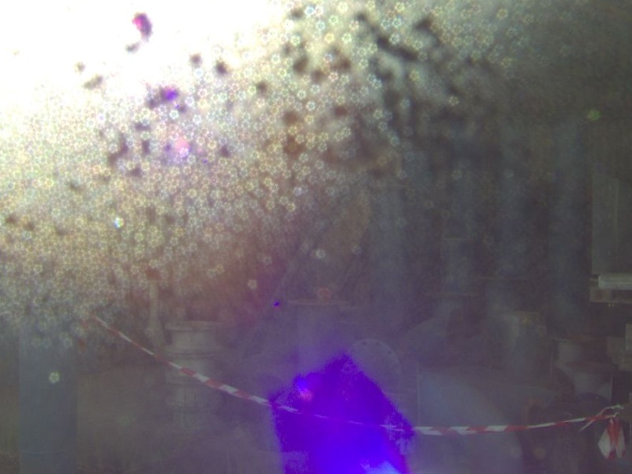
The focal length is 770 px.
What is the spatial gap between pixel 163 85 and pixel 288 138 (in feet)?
14.4

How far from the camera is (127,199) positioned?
18.6 meters

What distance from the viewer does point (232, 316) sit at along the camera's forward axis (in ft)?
33.0

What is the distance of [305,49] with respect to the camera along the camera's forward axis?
13493 millimetres

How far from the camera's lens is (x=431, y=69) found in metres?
14.8

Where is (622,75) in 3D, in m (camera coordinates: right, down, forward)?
(5.50, -2.82, 14.59)

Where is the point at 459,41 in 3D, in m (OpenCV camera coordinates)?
(2.40, -3.22, 13.39)

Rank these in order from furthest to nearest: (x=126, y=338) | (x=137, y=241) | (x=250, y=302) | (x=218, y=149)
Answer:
(x=218, y=149) > (x=137, y=241) > (x=250, y=302) > (x=126, y=338)

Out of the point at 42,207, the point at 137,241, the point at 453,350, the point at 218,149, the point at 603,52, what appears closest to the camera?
the point at 453,350

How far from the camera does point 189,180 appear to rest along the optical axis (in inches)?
814

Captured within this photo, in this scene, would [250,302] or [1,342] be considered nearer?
[1,342]

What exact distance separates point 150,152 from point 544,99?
916 cm

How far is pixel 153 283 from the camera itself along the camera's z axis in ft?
29.1

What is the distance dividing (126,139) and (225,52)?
4649 millimetres

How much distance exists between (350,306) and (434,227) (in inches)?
98.0

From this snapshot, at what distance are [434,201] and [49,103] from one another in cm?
1297

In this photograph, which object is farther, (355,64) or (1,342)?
(355,64)

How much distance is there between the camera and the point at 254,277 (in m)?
13.3

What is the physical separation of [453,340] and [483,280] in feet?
2.72

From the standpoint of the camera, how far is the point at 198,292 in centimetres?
1137

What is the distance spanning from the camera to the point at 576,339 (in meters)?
6.73

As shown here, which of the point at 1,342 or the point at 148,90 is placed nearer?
the point at 1,342

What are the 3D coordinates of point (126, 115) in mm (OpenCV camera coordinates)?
(-4507, -2769, 17771)
